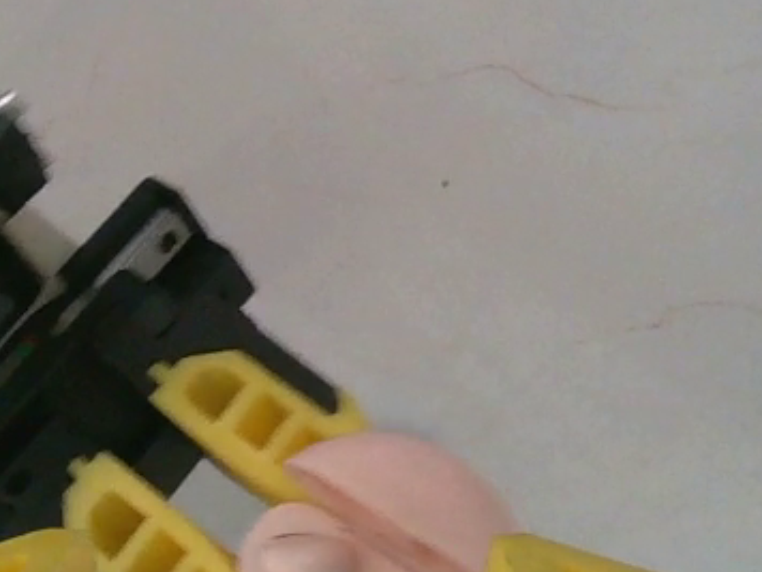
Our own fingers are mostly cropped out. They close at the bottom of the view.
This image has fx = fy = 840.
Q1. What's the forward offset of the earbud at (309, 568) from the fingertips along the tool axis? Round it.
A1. That'd be 4 cm.

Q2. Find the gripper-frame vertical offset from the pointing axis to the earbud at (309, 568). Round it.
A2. Go 4 cm down.

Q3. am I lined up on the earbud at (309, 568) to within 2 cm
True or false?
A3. false

